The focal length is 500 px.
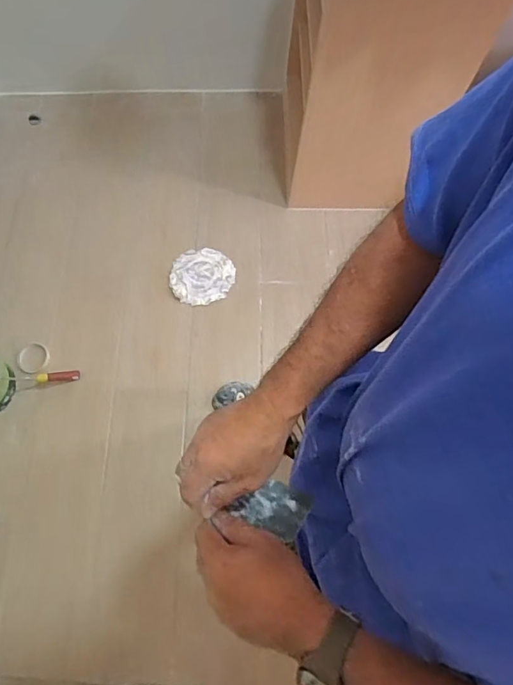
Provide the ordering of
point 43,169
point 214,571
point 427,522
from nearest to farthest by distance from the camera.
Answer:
point 427,522
point 214,571
point 43,169

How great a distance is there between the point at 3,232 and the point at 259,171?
2.881 ft

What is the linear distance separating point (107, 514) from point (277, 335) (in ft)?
2.119

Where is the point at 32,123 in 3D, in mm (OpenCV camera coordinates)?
(-815, -796, 1622)

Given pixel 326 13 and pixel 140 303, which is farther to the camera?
pixel 140 303

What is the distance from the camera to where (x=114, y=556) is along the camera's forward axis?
121.4 cm

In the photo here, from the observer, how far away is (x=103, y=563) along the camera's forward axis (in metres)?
1.207

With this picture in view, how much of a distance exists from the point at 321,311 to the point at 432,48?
2.913 feet

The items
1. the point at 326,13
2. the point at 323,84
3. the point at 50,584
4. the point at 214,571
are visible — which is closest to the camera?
the point at 214,571

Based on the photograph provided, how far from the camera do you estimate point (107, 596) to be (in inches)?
47.01

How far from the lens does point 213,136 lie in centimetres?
167.0

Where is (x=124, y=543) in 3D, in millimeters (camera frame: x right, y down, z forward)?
(-325, 467, 1223)

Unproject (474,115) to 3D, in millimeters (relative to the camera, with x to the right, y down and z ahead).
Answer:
(144, -154, 332)

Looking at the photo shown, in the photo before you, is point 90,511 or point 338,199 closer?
point 90,511

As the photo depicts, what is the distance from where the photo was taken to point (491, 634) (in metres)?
0.272

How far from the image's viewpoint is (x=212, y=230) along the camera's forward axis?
1.578 m

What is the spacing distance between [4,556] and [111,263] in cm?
82.3

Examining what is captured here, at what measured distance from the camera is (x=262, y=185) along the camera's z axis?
5.369 feet

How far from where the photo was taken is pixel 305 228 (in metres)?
1.546

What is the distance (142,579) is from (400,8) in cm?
135.0

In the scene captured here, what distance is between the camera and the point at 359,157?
4.198 ft

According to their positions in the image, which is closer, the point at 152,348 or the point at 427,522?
the point at 427,522

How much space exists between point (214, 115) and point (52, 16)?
2.030ft
